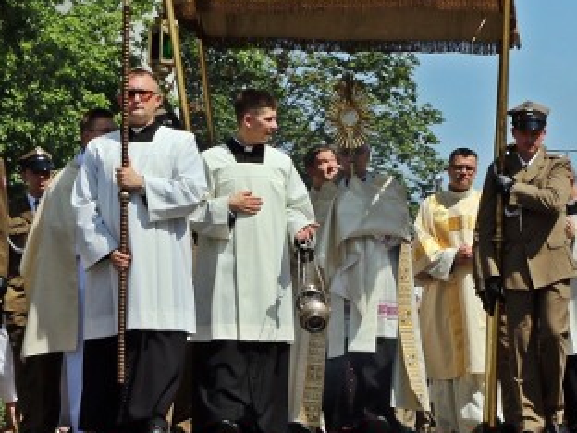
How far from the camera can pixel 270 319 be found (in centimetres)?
1606

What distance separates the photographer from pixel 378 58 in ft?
162

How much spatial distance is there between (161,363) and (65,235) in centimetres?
178

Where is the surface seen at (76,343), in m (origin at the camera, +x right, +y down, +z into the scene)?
(-1.37, 0.82, 15.85)

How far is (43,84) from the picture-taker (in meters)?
44.5

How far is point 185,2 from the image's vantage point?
17218mm

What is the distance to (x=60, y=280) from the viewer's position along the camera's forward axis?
1594 centimetres

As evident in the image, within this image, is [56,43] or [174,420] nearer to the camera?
[174,420]

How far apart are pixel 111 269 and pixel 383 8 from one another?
3305 millimetres

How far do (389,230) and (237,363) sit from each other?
238 cm

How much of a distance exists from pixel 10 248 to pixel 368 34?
3012 millimetres

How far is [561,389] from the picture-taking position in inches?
622

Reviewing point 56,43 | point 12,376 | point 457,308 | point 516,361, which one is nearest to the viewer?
point 516,361

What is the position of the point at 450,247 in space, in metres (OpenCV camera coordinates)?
(1.28, 0.24, 19.27)

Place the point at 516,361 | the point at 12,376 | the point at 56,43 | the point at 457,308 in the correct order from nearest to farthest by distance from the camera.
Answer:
the point at 516,361 → the point at 457,308 → the point at 12,376 → the point at 56,43

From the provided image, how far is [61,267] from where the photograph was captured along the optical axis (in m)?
16.0

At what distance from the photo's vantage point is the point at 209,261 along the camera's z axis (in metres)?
16.2

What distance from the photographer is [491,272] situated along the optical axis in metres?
16.0

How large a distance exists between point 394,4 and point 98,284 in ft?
10.9

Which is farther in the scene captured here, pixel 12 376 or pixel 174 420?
pixel 12 376

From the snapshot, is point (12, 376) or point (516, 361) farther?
point (12, 376)

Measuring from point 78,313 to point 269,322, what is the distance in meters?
1.24

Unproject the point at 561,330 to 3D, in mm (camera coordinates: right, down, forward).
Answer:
(1781, 743, 15948)
